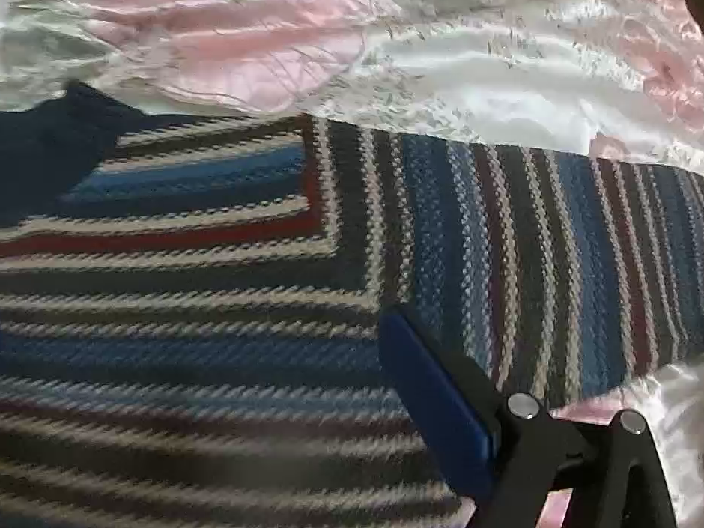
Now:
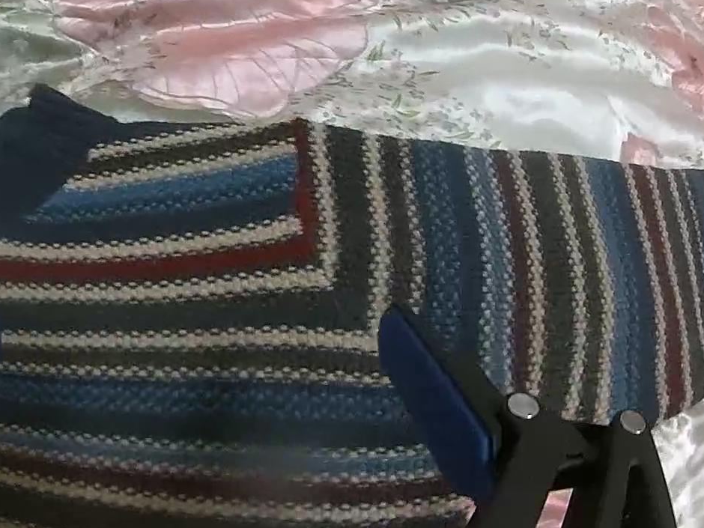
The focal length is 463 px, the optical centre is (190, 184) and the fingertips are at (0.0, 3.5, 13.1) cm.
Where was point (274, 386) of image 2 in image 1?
[287, 338]
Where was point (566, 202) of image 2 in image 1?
[537, 188]
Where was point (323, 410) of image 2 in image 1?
[330, 358]
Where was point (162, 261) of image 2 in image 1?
[188, 233]
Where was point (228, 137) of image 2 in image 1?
[243, 128]
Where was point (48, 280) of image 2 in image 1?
[84, 251]
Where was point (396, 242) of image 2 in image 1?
[388, 217]
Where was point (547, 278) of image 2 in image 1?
[520, 251]
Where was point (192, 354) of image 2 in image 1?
[215, 312]
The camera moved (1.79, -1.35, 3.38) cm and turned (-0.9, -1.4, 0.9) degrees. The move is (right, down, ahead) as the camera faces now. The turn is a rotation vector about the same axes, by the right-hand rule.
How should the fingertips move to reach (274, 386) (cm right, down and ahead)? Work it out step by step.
In image 1: (287, 338)
Lens distortion: too large to triangulate
Depth ≈ 17.4 cm
Right of the camera ≈ 3.4 cm
Down from the camera ≈ 8.2 cm
Offset = (right, down, depth) − fingertips = (3.4, 8.2, 17.4) − (0.0, 3.5, 13.1) = (3.4, 4.7, 4.3) cm
Between the fingers? no
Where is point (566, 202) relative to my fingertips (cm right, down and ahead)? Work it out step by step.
In image 1: (537, 188)
Lens distortion: too large to triangulate
Depth ≈ 18.4 cm
Right of the camera ≈ 19.9 cm
Down from the camera ≈ 1.0 cm
Offset = (right, down, depth) − fingertips = (19.9, 1.0, 18.4) − (0.0, 3.5, 13.1) = (19.9, -2.5, 5.3) cm
Between the fingers? no
